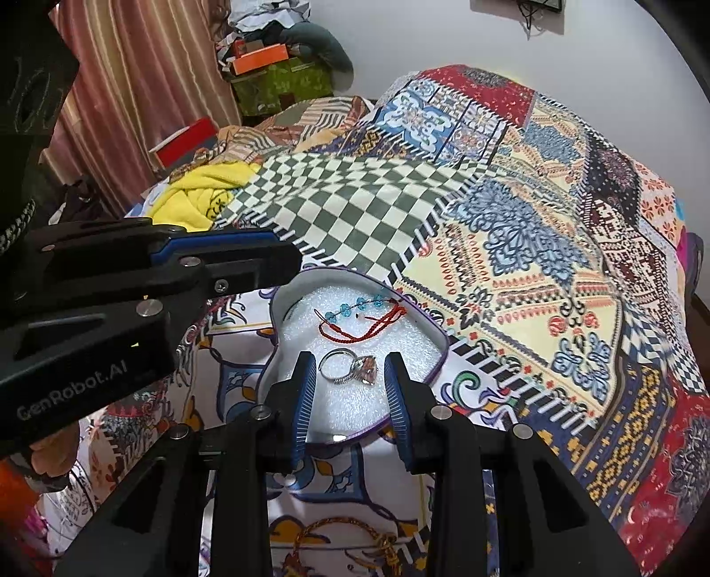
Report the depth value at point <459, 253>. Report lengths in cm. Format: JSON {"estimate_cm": 18}
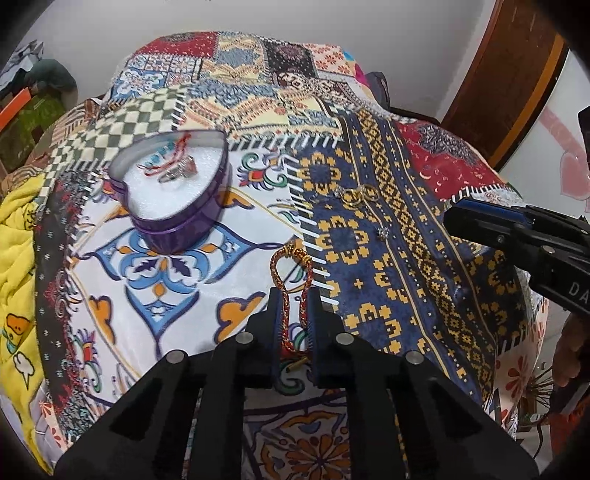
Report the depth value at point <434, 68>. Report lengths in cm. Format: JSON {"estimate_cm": 120}
